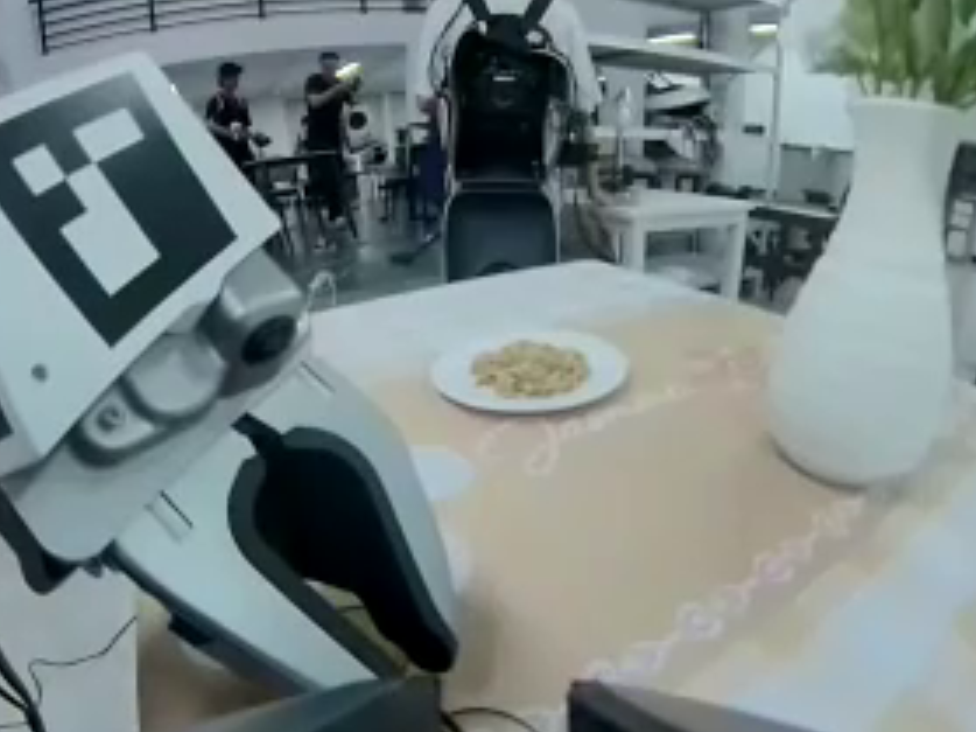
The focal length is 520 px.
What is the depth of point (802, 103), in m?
3.929
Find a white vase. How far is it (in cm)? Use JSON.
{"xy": [865, 351], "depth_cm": 23.5}
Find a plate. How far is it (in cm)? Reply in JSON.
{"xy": [610, 369], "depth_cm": 40.1}
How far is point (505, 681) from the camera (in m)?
0.185
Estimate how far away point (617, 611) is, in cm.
21.2
